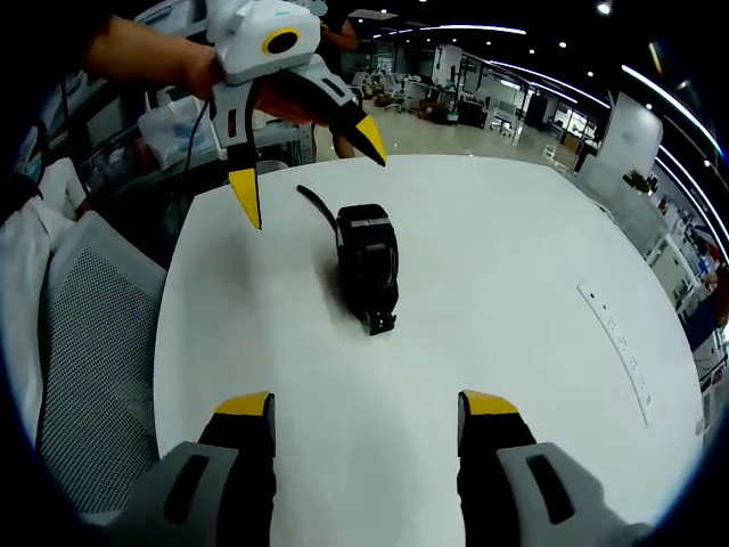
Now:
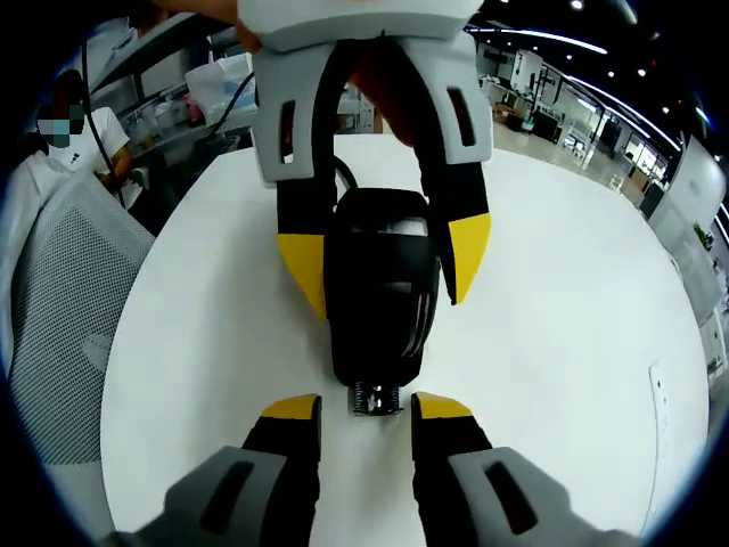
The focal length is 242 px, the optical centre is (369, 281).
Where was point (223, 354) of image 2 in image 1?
[261, 330]
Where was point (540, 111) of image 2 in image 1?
[463, 100]
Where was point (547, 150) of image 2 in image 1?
[474, 137]
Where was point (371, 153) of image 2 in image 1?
[321, 178]
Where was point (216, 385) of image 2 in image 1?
[261, 351]
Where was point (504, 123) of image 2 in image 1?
[429, 119]
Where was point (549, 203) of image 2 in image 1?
[464, 190]
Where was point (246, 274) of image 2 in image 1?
[259, 277]
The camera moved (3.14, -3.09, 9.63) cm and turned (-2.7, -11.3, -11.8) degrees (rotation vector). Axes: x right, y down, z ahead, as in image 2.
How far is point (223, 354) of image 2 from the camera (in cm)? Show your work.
Same point in image 1: (261, 330)
Lens distortion: too large to triangulate
Estimated depth ≈ 13.7 cm
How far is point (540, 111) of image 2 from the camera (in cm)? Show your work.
Same point in image 1: (463, 100)
Lens distortion: too large to triangulate
Estimated depth ≈ 279.1 cm
